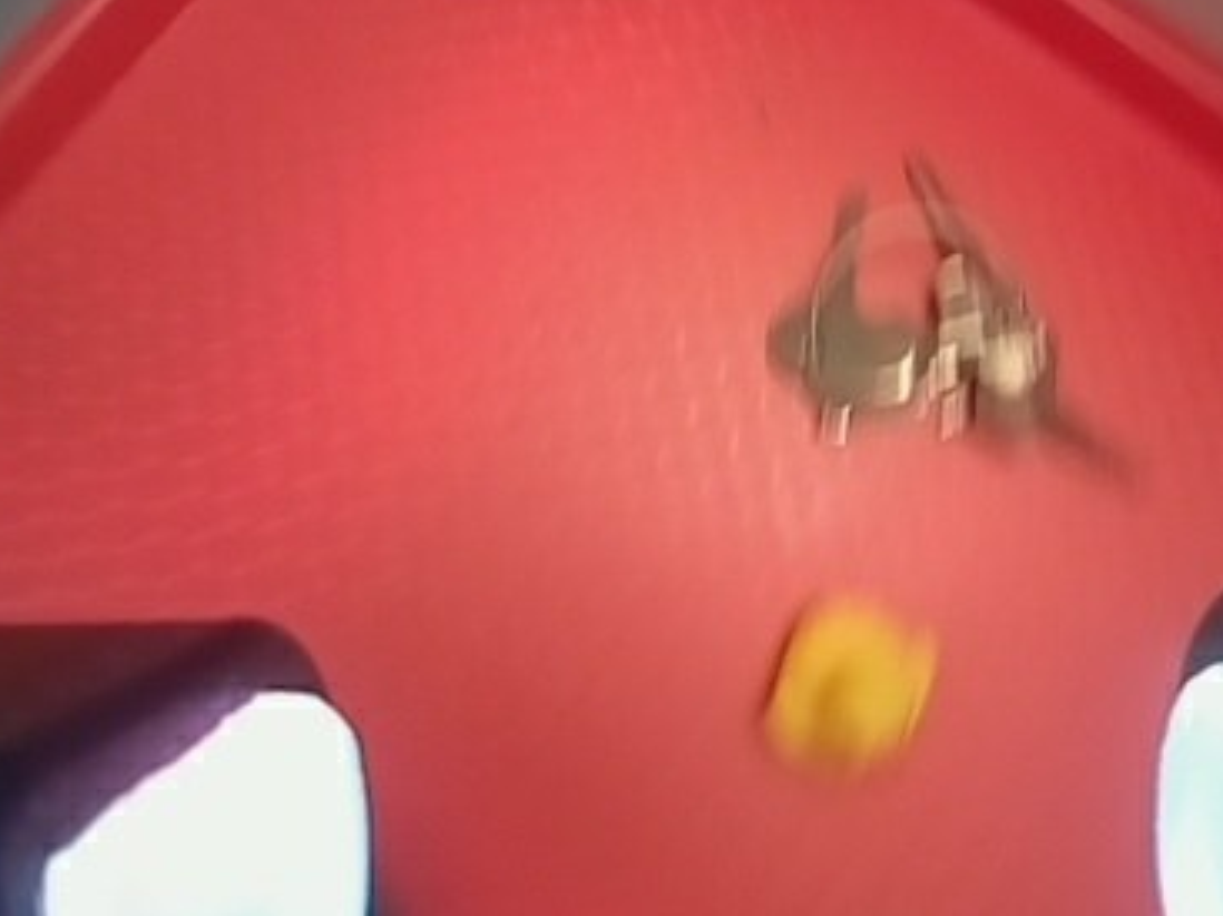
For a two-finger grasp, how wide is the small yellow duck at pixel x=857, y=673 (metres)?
About 0.03 metres across.
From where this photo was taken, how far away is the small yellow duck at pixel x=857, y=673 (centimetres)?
It's about 24 centimetres away.
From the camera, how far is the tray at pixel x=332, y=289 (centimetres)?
It's 26 centimetres away.
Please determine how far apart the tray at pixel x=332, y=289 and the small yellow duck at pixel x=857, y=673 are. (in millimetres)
approx 147 millimetres
